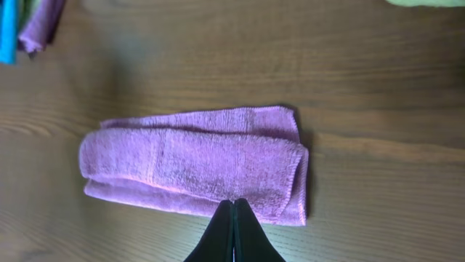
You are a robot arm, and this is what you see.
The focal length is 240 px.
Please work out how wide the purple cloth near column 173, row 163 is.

Around 122 millimeters, I'd say.

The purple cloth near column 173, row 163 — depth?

Looks like 295 millimeters.

